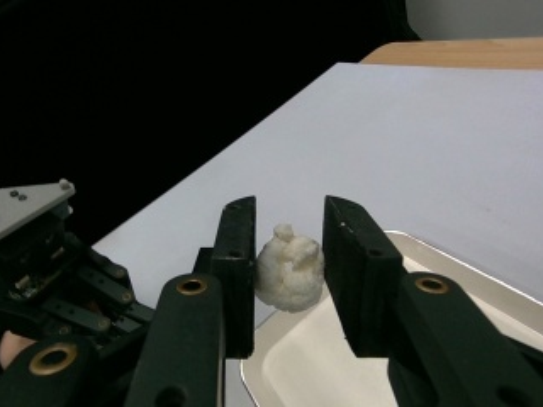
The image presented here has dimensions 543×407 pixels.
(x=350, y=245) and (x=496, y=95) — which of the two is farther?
(x=496, y=95)

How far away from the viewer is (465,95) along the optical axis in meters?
0.384

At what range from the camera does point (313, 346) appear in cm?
24.9

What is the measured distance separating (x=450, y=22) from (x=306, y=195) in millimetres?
857

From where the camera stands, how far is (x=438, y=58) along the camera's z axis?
498mm

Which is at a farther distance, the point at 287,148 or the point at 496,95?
the point at 287,148

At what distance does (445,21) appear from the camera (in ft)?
3.198

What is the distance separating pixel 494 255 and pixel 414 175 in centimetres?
10.8

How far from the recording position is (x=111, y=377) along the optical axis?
60 mm

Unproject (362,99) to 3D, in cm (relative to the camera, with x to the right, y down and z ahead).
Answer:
(11.8, -13.6, 48.5)

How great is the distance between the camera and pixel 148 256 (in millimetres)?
435

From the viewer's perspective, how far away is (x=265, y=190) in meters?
0.426

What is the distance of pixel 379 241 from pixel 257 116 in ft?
3.519

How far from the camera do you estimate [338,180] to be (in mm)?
377

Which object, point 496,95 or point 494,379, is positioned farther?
point 496,95

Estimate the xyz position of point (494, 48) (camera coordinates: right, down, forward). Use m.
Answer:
(0.272, -0.190, 0.456)

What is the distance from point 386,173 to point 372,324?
29.4 cm

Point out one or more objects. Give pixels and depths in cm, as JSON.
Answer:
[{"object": "single white popcorn kernel", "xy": [289, 272], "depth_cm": 8.3}]
